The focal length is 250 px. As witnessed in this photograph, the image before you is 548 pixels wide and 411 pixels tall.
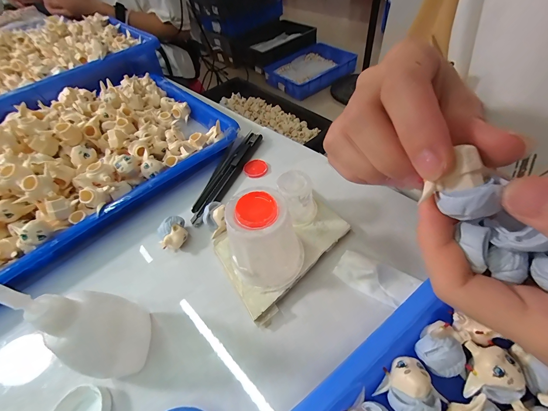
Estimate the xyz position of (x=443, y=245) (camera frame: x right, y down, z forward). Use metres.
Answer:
(0.070, 0.017, 0.106)

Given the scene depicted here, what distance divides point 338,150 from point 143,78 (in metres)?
0.376

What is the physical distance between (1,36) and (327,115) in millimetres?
1539

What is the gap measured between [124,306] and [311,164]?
211 mm

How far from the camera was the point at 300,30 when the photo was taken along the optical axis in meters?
1.910

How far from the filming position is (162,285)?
207mm

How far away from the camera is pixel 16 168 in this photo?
214 mm

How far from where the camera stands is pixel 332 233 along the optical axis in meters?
0.211

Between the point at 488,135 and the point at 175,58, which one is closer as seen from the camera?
the point at 488,135

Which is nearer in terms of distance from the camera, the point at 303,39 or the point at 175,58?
the point at 175,58

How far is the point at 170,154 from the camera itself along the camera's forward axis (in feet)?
0.906

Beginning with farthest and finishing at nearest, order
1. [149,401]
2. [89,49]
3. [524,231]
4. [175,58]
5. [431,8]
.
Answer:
1. [175,58]
2. [89,49]
3. [431,8]
4. [149,401]
5. [524,231]

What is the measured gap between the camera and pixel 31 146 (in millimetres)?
239

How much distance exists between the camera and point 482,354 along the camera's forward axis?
0.137m

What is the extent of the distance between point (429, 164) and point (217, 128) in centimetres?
23.1

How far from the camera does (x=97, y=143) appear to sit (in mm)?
272

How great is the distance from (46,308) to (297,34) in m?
2.324

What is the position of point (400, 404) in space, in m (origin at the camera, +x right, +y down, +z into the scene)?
(0.065, 0.102, 0.131)

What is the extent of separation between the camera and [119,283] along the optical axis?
21.2cm

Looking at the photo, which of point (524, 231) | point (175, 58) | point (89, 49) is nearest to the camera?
point (524, 231)

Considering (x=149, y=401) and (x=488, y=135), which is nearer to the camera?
(x=488, y=135)

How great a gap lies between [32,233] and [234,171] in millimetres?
176

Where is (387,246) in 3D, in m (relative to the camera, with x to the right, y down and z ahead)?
(0.093, 0.033, 0.208)
